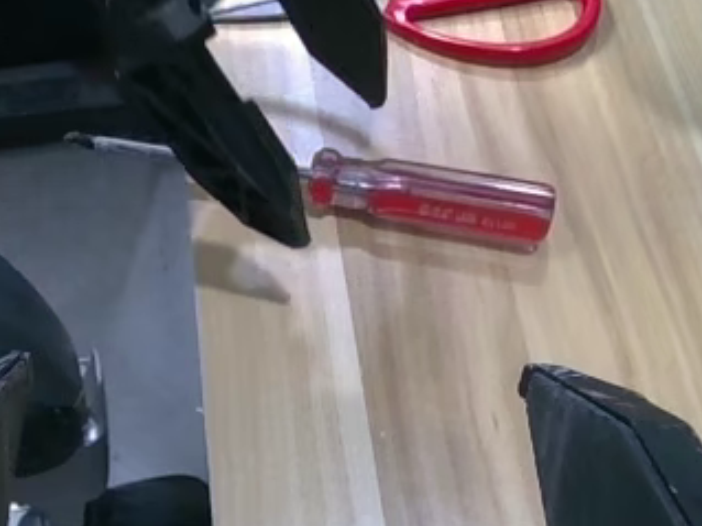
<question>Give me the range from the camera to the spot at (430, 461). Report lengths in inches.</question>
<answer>Around 11.2 inches.</answer>
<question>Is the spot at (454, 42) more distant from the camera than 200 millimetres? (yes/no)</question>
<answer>Yes.</answer>
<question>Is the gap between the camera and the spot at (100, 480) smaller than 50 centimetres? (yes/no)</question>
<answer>No.</answer>
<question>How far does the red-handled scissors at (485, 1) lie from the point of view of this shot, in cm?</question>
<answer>Around 37.8 centimetres.</answer>
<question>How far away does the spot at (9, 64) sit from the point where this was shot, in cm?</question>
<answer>Around 112.9 centimetres.</answer>
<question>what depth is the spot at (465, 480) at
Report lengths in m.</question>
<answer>Around 0.281 metres.</answer>
